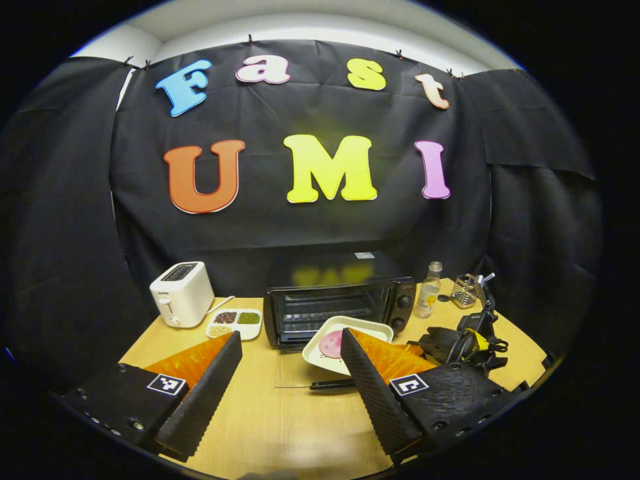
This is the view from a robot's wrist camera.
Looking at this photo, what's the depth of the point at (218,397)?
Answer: 75 mm.
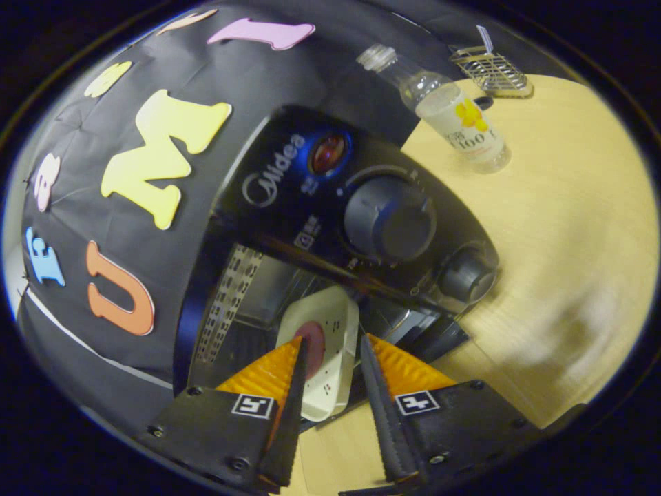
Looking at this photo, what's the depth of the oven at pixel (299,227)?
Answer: 80 mm.
